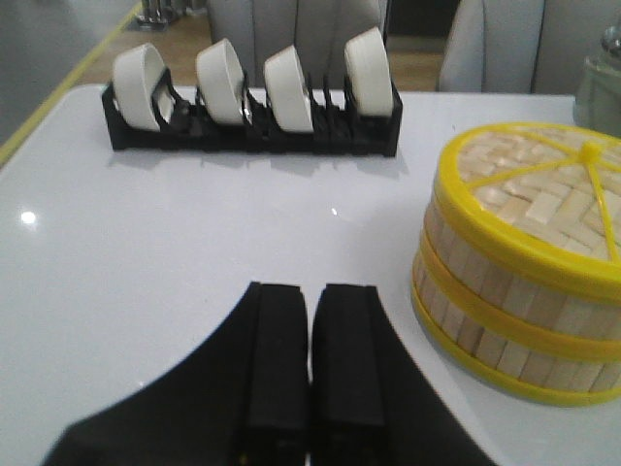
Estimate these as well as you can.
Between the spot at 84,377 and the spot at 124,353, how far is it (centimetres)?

about 3.3 cm

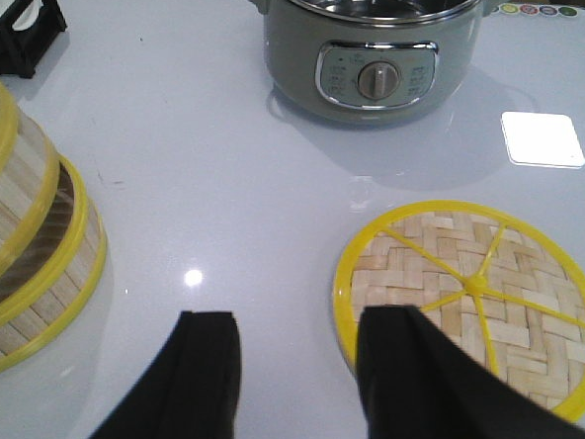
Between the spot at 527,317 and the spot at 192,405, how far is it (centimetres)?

about 37.0 cm

